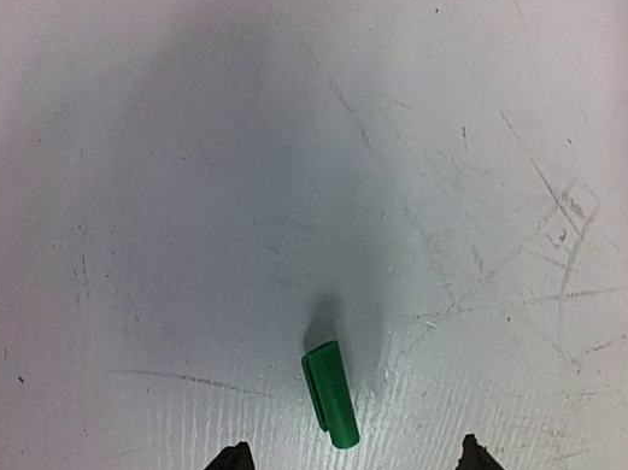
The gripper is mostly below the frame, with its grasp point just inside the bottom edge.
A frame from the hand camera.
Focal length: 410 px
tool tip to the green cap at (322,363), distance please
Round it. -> 5 centimeters
